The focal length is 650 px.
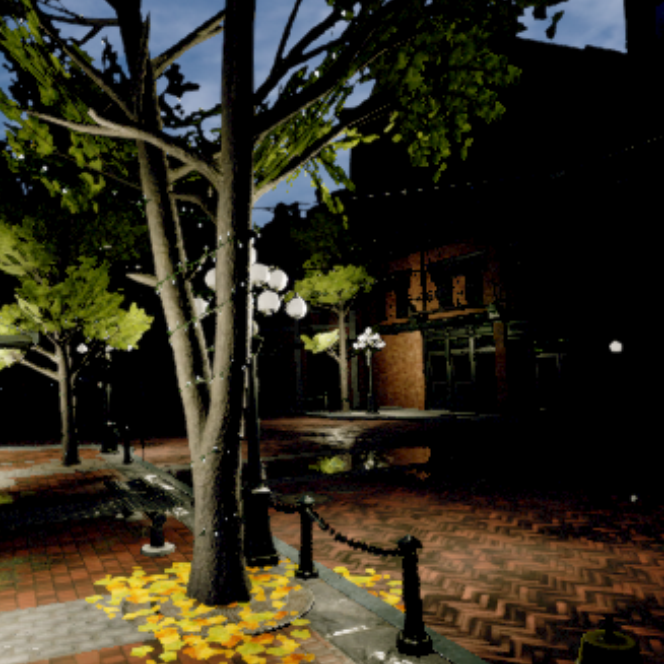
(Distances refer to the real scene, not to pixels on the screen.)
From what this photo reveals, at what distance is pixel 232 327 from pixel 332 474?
8.76 metres

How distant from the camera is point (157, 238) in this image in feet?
22.2

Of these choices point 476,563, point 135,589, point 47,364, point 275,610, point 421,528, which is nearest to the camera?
point 275,610

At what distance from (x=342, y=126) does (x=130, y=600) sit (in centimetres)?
517

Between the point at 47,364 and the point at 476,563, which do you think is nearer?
the point at 476,563

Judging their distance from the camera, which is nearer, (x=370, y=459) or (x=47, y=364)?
(x=370, y=459)

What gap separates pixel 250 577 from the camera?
22.6 ft

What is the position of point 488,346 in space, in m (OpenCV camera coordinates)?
(5.80, 0.55, 26.08)

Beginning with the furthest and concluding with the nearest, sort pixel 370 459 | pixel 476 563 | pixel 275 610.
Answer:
pixel 370 459 > pixel 476 563 > pixel 275 610

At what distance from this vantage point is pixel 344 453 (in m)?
17.3

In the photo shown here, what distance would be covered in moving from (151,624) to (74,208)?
16.5ft

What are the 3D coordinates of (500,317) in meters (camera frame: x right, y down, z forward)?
(5.97, -0.52, 24.91)

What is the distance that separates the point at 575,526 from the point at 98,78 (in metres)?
8.43

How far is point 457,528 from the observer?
952 centimetres

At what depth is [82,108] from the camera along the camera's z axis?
6.99 meters

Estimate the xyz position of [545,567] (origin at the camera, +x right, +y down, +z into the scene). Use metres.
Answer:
(2.36, 2.68, 7.77)

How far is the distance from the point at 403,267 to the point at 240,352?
2539 centimetres

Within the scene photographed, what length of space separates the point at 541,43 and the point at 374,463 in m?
19.4

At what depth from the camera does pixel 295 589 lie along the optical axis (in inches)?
257

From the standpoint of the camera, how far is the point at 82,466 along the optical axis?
15123 mm

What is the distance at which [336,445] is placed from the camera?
18975 millimetres

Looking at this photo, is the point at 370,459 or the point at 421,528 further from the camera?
the point at 370,459

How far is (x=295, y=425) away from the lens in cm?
2589
